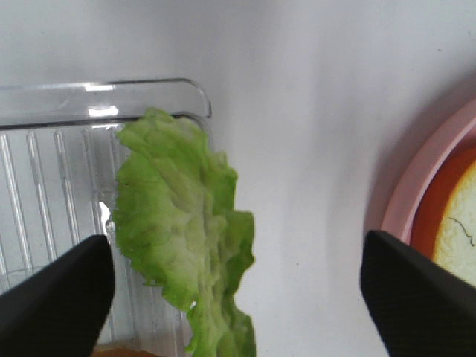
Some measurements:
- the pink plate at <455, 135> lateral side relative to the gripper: Right
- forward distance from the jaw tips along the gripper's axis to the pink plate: 64 mm
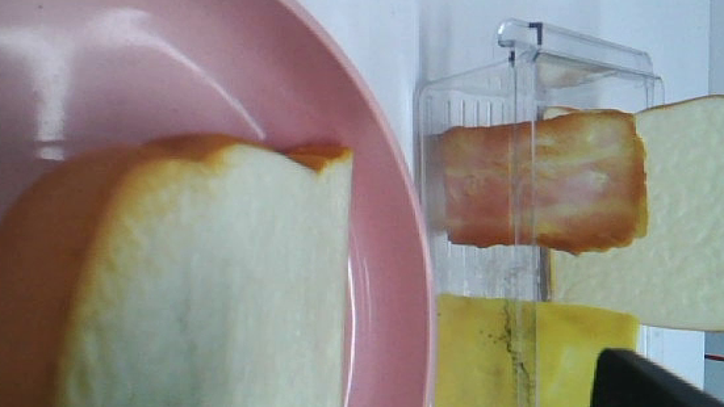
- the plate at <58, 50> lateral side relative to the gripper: Left
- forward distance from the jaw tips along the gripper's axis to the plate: 47 mm
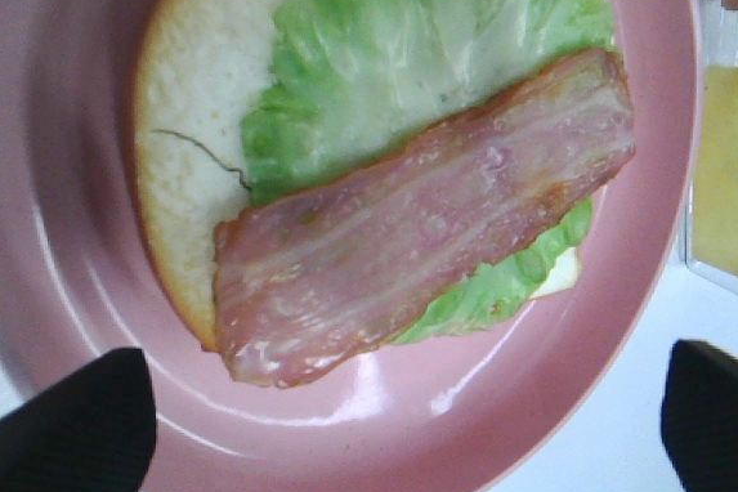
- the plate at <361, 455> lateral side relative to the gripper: Left
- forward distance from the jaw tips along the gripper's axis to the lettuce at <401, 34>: 54 mm
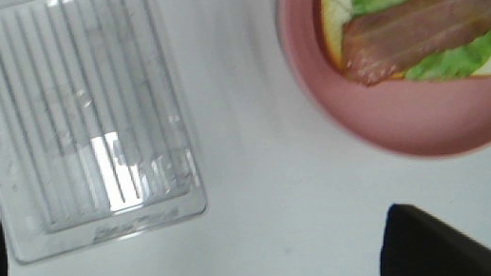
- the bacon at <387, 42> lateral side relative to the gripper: Right
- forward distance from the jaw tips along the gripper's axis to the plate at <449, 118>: 232 mm
